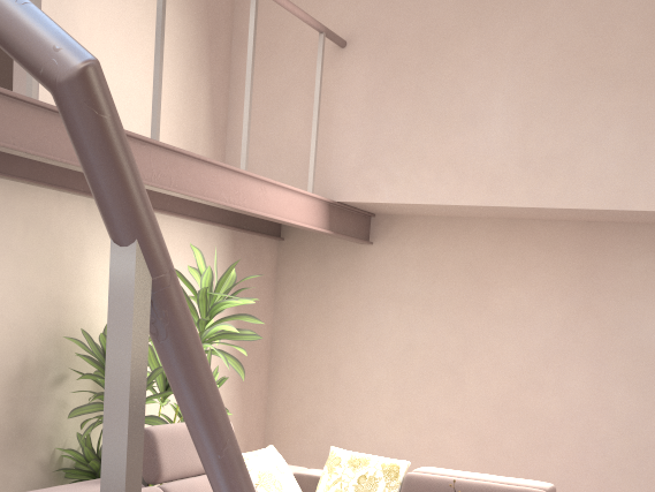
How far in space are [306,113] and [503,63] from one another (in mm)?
1282

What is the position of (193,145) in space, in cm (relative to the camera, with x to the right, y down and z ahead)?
(-84, -60, 690)

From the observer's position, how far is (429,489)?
5.57m

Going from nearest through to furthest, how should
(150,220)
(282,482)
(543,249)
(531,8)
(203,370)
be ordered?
(150,220), (203,370), (282,482), (531,8), (543,249)

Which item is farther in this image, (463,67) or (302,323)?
(302,323)

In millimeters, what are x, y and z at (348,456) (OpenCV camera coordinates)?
(119, 1172, 5823)

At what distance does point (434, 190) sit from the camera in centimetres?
666

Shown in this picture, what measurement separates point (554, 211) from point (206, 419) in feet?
18.3

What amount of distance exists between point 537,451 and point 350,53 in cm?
281

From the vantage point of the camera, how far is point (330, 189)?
694 centimetres

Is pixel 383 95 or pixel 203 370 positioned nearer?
pixel 203 370

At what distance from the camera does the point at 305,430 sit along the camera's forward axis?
7598mm

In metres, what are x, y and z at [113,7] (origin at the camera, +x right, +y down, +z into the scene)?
(-1.16, -1.25, 6.10)

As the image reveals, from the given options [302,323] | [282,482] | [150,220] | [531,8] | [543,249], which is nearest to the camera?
[150,220]

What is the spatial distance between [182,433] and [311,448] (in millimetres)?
2794

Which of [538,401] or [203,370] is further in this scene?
[538,401]

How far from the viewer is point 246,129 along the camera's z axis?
5841 millimetres

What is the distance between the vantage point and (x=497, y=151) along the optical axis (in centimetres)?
653

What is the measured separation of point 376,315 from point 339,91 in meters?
1.52

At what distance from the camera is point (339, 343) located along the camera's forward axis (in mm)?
7558

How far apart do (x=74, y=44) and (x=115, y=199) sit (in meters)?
0.14

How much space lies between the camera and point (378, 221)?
24.7 ft

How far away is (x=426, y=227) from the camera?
7.38m
